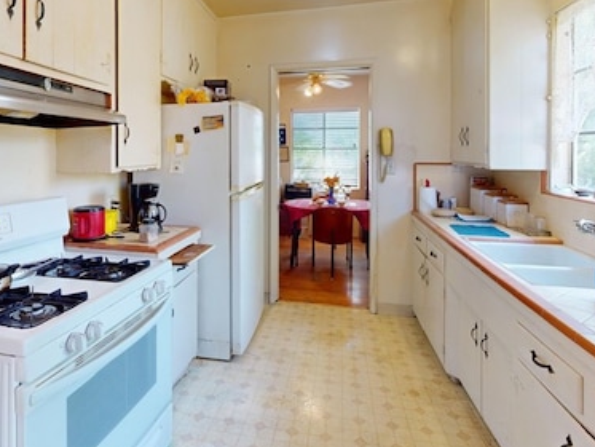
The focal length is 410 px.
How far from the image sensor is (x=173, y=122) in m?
2.54

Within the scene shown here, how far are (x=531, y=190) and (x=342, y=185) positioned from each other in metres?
4.38

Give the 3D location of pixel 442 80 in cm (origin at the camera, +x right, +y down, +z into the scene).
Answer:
(117, -118, 347)

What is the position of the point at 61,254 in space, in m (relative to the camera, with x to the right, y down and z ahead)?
(-1.12, 0.15, 1.80)

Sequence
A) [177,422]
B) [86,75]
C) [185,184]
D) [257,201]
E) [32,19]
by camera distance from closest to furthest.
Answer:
[32,19]
[86,75]
[177,422]
[185,184]
[257,201]

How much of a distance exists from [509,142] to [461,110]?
658mm

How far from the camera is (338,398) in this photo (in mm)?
2331

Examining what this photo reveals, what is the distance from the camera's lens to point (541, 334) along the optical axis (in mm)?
1392

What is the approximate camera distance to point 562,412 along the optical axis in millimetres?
1292

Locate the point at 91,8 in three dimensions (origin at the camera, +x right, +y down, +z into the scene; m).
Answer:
(-0.92, -0.96, 1.69)

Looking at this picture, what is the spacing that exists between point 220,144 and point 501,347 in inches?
70.6

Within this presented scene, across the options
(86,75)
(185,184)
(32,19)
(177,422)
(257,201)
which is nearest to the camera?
(32,19)

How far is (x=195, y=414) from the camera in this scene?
6.88ft

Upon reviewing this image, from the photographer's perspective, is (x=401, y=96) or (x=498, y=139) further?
(x=401, y=96)

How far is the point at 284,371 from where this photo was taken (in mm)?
2600

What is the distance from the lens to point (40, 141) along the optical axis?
1.83 m

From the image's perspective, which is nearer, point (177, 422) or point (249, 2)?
point (177, 422)

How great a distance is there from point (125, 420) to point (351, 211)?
3513 millimetres

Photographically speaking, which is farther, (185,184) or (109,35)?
(185,184)

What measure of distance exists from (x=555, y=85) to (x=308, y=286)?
8.94 ft

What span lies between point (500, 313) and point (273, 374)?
4.54 ft

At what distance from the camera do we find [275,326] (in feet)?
10.7

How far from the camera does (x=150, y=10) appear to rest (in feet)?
7.52
